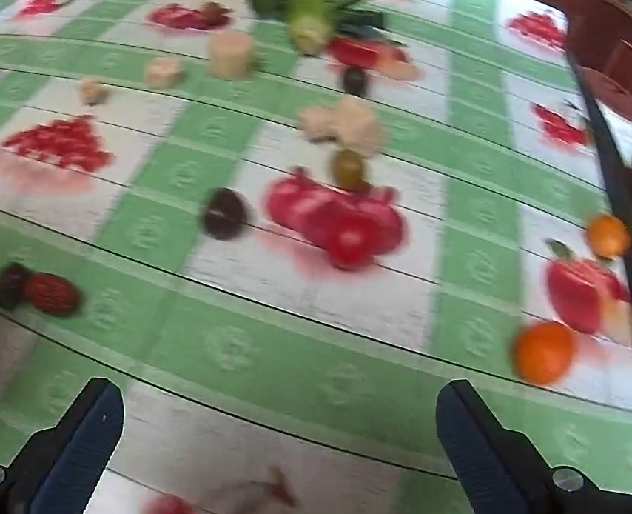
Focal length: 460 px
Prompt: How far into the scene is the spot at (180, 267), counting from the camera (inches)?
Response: 9.3in

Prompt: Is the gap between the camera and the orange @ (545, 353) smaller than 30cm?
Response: yes

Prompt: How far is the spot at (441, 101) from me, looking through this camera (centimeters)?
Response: 36.7cm

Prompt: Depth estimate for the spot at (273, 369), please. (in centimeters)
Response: 21.1cm

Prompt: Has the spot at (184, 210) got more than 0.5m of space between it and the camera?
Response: no

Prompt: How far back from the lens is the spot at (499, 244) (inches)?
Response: 11.0in

